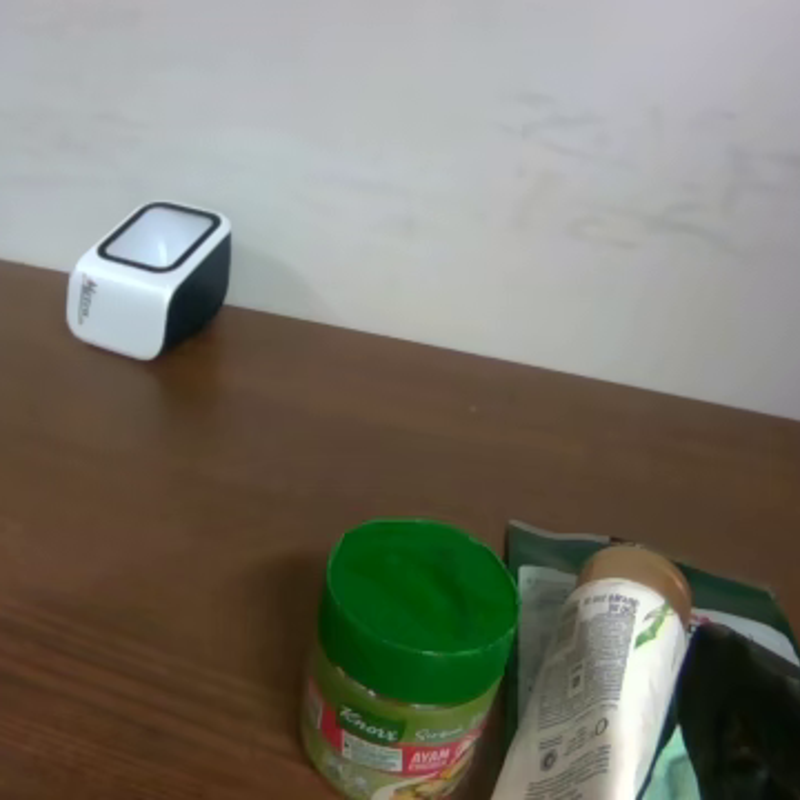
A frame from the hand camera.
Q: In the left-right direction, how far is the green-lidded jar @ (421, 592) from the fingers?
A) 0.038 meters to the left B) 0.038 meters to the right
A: B
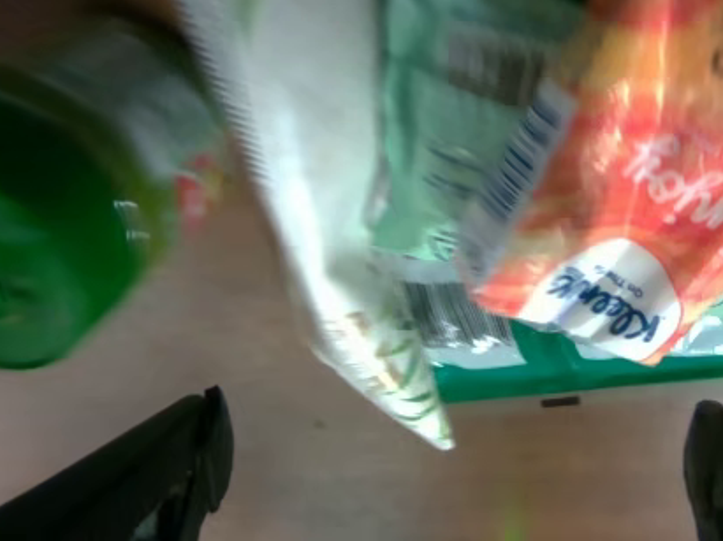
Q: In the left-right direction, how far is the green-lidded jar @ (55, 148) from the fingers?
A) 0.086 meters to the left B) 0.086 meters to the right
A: A
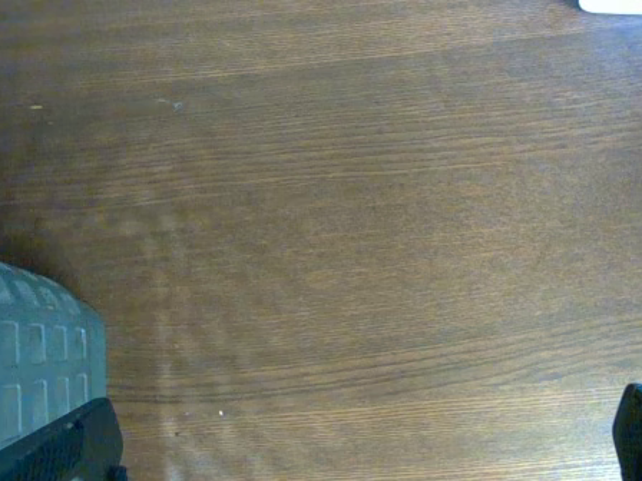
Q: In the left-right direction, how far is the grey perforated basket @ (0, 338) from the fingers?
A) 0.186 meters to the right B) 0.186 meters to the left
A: B
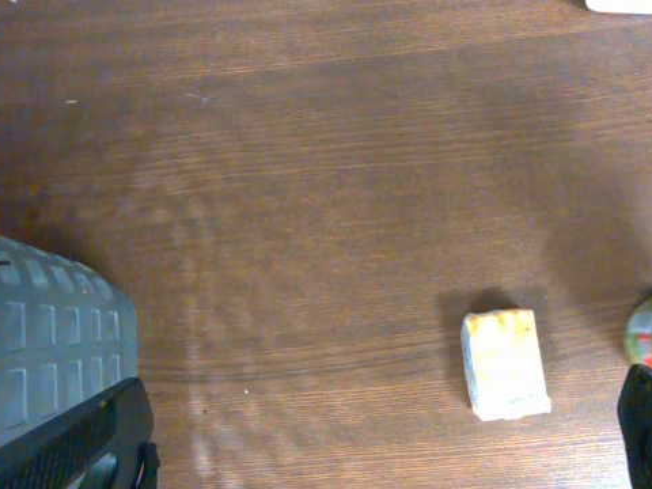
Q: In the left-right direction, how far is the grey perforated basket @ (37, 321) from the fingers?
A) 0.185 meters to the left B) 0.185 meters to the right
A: A
